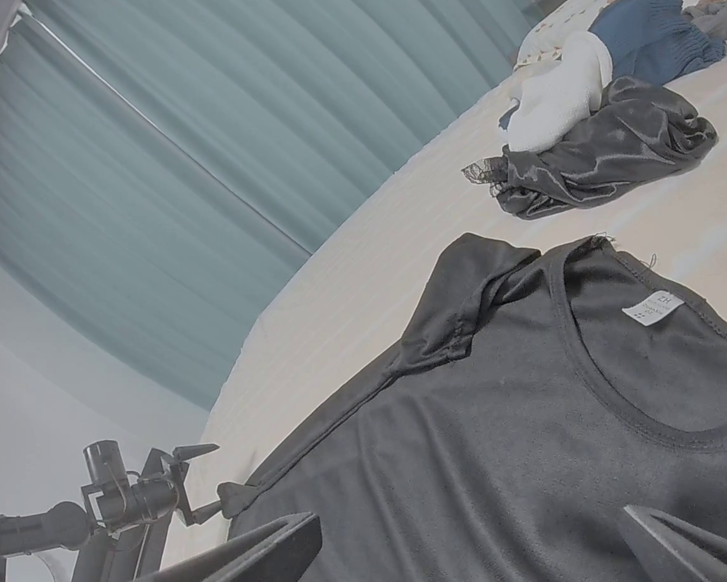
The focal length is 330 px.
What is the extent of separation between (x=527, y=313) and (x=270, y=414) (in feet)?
1.674

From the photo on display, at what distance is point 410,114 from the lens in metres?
1.438

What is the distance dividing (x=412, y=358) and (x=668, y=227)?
0.239m

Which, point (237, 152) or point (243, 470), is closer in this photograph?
point (243, 470)

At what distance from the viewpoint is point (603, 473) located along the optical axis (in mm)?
112

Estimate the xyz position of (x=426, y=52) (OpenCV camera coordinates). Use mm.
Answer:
(209, -1055, 1305)

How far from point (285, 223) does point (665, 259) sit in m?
1.734

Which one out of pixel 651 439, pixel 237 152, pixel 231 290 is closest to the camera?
pixel 651 439

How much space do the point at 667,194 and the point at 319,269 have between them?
3.313ft

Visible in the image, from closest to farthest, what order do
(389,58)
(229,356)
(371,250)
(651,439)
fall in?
1. (651,439)
2. (371,250)
3. (389,58)
4. (229,356)

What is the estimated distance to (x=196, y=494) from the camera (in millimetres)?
732

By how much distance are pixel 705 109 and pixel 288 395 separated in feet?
2.286

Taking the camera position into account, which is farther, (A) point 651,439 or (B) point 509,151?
(B) point 509,151

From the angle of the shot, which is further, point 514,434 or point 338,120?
point 338,120

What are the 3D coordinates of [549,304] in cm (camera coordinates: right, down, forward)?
(13.2, 0.6, 21.1)

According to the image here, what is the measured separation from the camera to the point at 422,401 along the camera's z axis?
0.259m

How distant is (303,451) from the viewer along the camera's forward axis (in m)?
0.376

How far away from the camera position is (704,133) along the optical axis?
176 mm

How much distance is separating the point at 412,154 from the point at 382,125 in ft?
0.619

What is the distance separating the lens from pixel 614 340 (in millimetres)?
154

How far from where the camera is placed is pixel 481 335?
25.0cm

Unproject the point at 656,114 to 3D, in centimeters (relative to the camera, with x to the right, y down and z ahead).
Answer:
(22.5, -16.4, 19.1)

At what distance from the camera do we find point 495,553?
12.7cm
